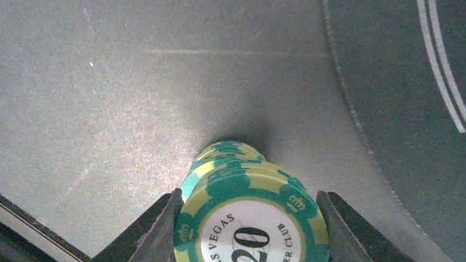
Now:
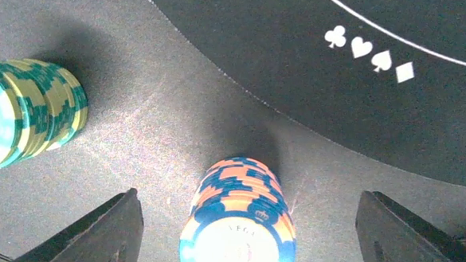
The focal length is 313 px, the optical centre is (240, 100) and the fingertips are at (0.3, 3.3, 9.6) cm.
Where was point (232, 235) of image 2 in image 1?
out of view
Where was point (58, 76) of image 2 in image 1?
[242, 150]
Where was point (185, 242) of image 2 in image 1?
out of view
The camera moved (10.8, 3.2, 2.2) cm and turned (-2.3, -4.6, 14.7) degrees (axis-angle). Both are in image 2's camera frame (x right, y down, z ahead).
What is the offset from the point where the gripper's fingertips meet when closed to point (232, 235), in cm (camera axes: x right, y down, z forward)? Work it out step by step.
Match in image 1: out of view, so can't triangulate
Estimated depth ≈ 10.2 cm
Right of the camera = (x − centre x) × depth ÷ focal length = (232 − 240) × 10.2 ÷ 313 = -0.3 cm
Down from the camera = (y − centre y) × depth ÷ focal length = (235 − 100) × 10.2 ÷ 313 = 4.4 cm
From the fingertips = (right, down, depth) − fingertips = (-0.3, 4.4, 10.2) − (0.3, 3.3, 9.6) = (-0.6, 1.1, 0.6) cm
Between the fingers? maybe
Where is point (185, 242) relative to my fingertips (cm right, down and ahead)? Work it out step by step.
Match in image 1: out of view, so can't triangulate
Estimated depth ≈ 10.6 cm
Right of the camera = (x − centre x) × depth ÷ focal length = (185 − 240) × 10.6 ÷ 313 = -1.9 cm
Down from the camera = (y − centre y) × depth ÷ focal length = (242 − 100) × 10.6 ÷ 313 = 4.8 cm
From the fingertips = (right, down, depth) − fingertips = (-1.9, 4.8, 10.6) − (0.3, 3.3, 9.6) = (-2.2, 1.5, 1.0) cm
Between the fingers? maybe
